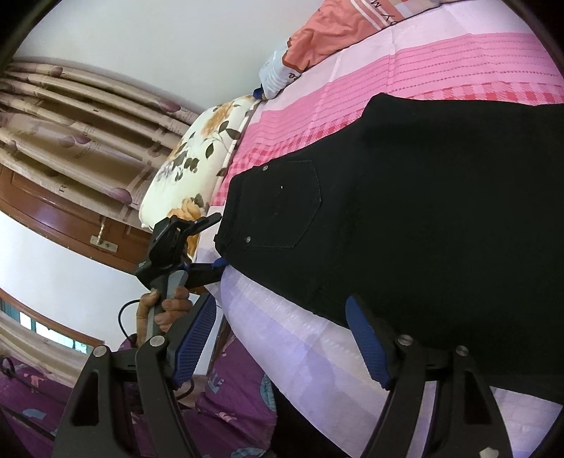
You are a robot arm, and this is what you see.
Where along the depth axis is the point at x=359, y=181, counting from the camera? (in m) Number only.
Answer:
0.190
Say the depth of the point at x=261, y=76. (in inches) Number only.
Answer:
22.4
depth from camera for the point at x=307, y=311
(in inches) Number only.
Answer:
7.9
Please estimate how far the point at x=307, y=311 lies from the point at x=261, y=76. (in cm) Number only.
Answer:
71.7
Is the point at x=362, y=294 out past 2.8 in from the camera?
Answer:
yes
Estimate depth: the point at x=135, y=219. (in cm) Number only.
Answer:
92.7
